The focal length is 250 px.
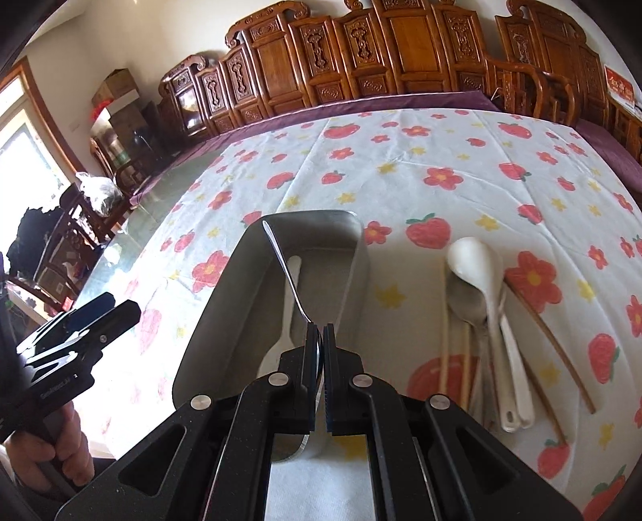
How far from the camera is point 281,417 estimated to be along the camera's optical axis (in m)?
0.066

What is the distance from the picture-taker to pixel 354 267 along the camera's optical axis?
0.179 meters

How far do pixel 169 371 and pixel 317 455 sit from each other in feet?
0.644

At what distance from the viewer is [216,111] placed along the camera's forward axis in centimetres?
122.3

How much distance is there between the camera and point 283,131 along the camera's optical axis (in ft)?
1.921

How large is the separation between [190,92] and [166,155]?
50.4 cm

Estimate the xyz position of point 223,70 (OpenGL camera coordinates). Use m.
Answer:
(-0.568, 1.187, -1.024)

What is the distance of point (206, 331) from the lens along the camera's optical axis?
0.650ft

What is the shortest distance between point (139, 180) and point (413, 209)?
1789 millimetres

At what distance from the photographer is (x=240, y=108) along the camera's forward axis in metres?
1.179

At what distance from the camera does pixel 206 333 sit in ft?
0.644

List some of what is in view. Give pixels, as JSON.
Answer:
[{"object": "thin metal spoon", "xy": [288, 276]}]

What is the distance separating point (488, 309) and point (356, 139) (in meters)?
0.391

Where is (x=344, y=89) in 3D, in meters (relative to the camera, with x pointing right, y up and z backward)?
(0.123, 0.886, -0.968)

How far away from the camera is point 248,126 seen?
1.185 meters

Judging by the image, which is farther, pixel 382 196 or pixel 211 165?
pixel 211 165

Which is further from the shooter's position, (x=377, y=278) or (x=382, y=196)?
(x=382, y=196)
